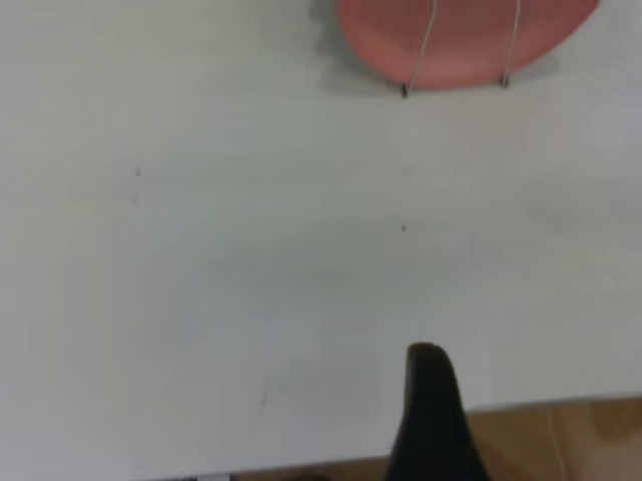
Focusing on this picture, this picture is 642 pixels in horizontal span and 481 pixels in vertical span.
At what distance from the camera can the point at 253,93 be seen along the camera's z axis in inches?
17.70

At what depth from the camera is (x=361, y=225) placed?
1.335 feet

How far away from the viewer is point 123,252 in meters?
0.403

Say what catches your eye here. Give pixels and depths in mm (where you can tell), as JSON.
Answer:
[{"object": "pink plate", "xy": [466, 41], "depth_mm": 439}, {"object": "rack wires", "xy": [424, 45]}]

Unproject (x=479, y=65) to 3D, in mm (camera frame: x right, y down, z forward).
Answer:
(109, -133, 448)

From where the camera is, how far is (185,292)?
392mm

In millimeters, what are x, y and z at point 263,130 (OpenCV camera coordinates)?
(-46, -84, 437)

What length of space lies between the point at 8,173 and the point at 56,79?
0.081 m

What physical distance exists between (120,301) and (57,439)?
87mm

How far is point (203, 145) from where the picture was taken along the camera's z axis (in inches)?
17.06

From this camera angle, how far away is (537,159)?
1.407ft

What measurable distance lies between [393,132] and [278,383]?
19.3 cm

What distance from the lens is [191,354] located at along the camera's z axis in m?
0.377

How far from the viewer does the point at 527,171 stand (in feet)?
1.392

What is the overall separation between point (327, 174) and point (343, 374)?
0.138 metres
